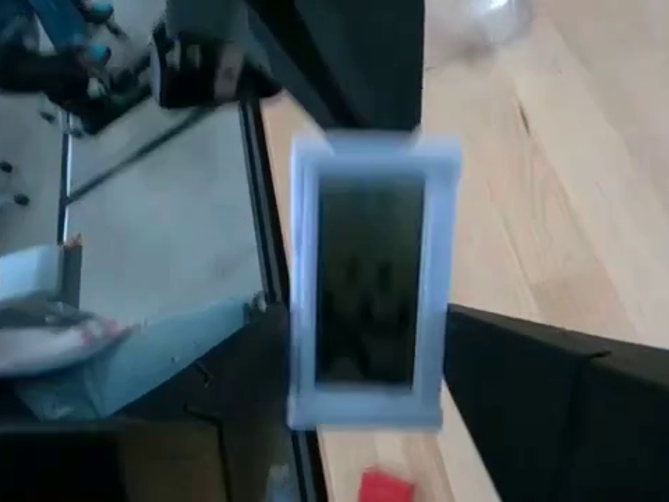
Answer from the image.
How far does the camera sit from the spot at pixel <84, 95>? The depth is 62 cm.
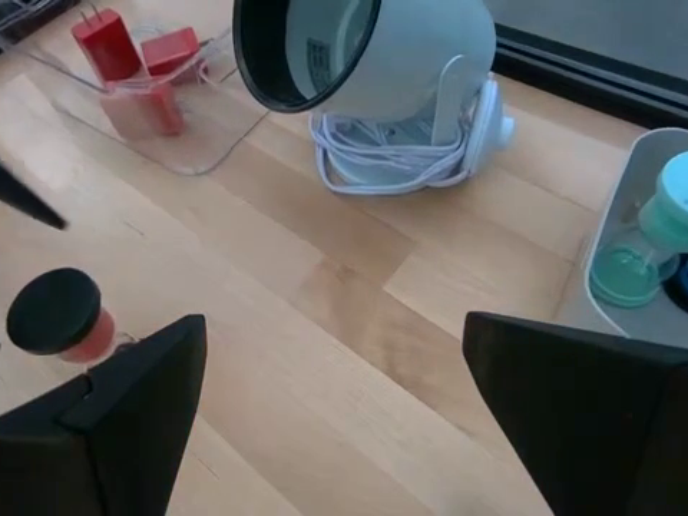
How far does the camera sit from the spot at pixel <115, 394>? The depth is 6 cm.
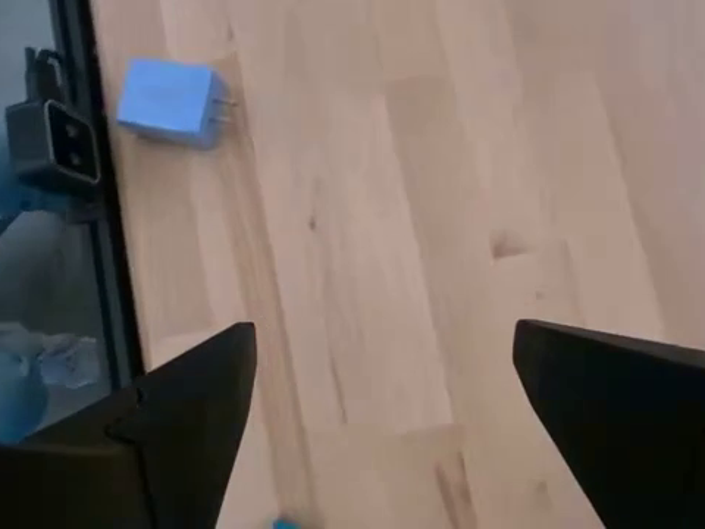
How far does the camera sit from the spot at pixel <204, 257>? The depth is 32 cm.
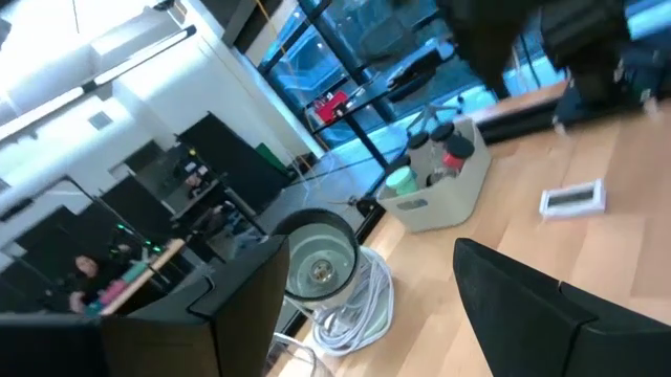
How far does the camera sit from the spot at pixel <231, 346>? The depth is 7 cm.
